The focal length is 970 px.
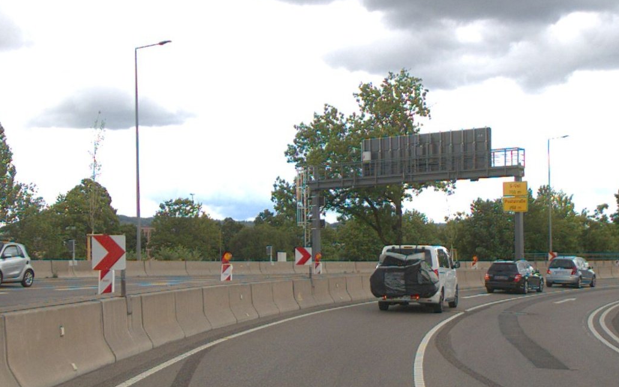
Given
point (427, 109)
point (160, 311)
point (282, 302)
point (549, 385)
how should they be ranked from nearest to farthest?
point (549, 385) < point (160, 311) < point (282, 302) < point (427, 109)

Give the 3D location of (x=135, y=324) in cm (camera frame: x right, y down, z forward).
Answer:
(-266, 192, 1466)

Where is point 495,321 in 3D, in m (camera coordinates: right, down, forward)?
(4.79, 3.16, 24.93)

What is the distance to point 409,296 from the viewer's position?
26183 millimetres

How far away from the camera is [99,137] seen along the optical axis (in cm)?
4816

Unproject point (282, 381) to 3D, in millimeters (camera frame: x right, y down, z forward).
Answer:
(-333, 2230, 11972)

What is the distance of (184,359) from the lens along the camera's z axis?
13.9 m

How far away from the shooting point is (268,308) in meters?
24.0

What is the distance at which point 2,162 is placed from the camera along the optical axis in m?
42.5

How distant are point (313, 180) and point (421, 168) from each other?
16735mm

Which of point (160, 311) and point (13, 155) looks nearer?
point (160, 311)

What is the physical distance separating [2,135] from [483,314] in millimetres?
25068

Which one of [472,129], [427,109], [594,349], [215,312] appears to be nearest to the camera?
[594,349]

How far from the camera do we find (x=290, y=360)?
46.8 feet

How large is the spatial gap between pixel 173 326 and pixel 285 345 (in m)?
1.97

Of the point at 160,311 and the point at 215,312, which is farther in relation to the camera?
the point at 215,312

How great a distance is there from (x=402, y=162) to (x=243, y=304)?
40296 millimetres

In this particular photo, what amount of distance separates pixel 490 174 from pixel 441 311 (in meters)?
29.0

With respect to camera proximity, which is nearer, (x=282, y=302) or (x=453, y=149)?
(x=282, y=302)

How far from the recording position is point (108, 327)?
44.2ft

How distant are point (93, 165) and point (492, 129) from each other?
954 inches

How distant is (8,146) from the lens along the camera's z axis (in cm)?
4339

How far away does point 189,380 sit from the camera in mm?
11708
